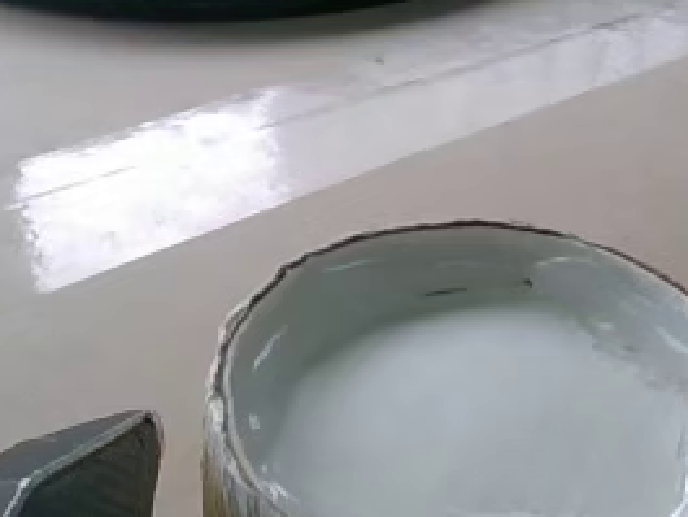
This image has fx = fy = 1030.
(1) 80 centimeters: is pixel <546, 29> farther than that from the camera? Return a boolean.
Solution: false
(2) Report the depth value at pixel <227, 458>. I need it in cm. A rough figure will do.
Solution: Looks like 9 centimeters.
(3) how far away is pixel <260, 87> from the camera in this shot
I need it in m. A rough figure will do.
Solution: Looks like 0.32 meters.
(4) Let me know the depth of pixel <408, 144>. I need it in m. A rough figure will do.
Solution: That's 0.30 meters.
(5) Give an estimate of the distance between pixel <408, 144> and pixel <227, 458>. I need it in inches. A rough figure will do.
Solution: 9 inches
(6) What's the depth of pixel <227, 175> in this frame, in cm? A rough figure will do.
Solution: It's about 28 centimeters away.
